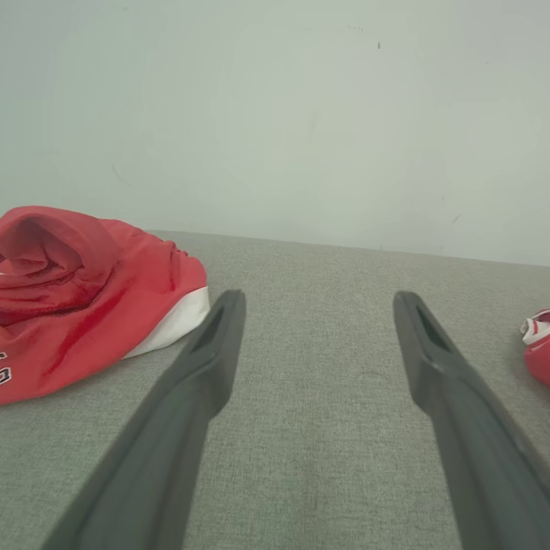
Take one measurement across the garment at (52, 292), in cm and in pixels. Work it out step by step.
Actual size ≈ 11.1 cm
Edge pixels: (18, 207), (87, 376)
Apparent size = √((87 - 18)² + (376 - 207)²) = 183 px
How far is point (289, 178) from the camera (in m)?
0.620
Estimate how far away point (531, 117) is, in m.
0.574
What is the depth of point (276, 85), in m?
0.556
